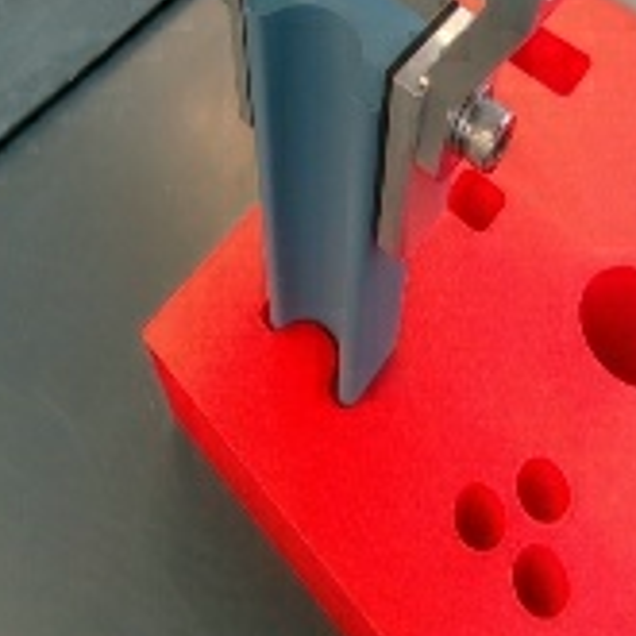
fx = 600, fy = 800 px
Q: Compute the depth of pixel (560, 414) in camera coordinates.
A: 18.5 cm
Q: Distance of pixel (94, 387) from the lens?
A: 24.8 cm
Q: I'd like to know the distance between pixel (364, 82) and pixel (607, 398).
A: 12.0 cm
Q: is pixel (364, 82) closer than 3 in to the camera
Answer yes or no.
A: no
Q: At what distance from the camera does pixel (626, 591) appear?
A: 16.5 cm
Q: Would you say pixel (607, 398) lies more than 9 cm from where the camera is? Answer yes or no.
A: yes
